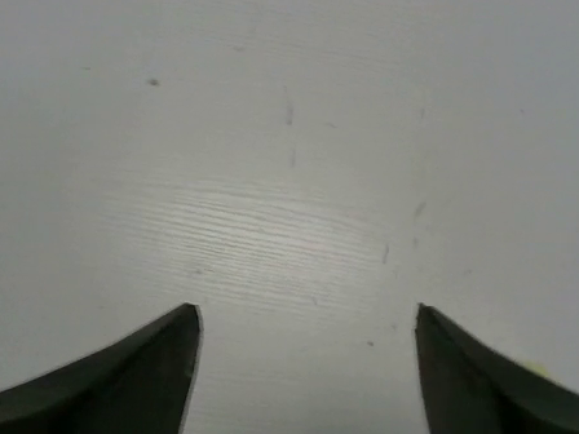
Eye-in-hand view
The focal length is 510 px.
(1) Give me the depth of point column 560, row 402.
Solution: About 7cm.
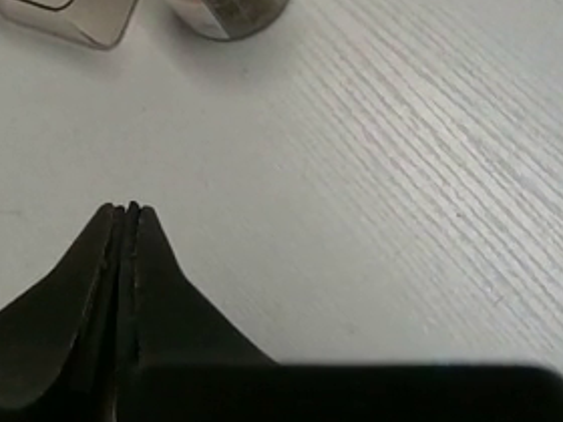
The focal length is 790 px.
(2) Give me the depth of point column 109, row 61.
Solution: About 39cm.
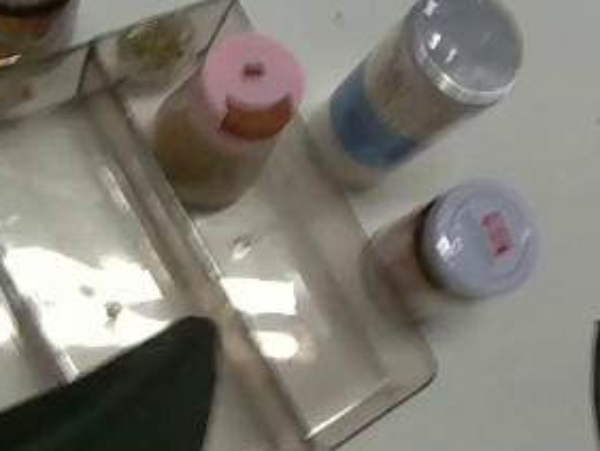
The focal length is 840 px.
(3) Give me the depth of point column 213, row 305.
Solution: About 46cm.
